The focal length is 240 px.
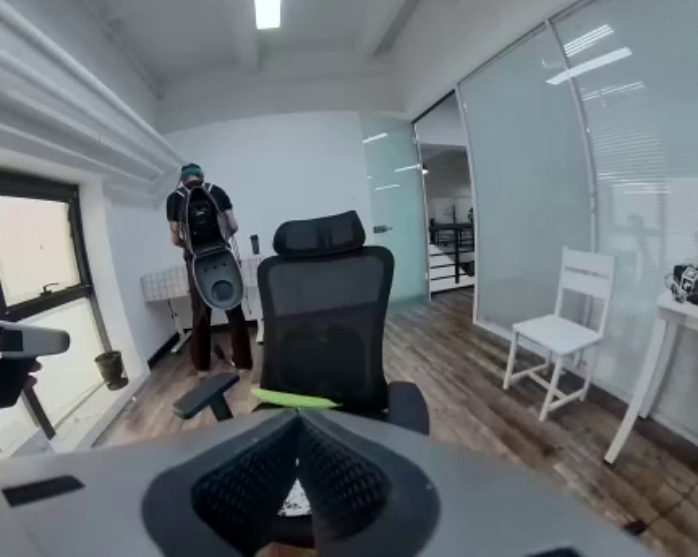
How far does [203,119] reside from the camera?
2.243 meters

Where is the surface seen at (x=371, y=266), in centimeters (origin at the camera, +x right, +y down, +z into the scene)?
(8.0, -4.2, 86.9)

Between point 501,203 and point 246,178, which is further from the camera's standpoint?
point 246,178

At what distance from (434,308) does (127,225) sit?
347.5 centimetres

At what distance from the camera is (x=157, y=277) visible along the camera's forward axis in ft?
6.254

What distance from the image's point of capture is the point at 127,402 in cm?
125.4

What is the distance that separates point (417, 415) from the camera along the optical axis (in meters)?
0.486

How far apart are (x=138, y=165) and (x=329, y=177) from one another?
2015mm

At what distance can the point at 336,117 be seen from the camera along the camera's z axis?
2637 mm

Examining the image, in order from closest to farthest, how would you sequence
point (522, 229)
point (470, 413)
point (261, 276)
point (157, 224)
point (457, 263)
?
1. point (261, 276)
2. point (470, 413)
3. point (522, 229)
4. point (157, 224)
5. point (457, 263)

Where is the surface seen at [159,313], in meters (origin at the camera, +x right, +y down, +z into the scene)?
(-1.969, 0.357, 2.074)

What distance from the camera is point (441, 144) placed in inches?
116.50

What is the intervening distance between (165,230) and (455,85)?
339.3 centimetres

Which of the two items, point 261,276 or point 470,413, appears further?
point 470,413

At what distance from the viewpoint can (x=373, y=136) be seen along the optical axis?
9.114 ft

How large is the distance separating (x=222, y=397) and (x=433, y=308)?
2.813 meters

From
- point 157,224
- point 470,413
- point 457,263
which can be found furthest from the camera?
point 457,263

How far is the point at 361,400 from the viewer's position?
80.1 cm

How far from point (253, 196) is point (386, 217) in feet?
5.098

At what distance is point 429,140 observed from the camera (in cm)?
291.8

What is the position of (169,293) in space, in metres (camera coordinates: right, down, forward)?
(-1.725, 0.137, 1.967)

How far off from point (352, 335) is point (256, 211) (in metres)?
2.197

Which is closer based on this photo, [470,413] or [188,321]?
[470,413]
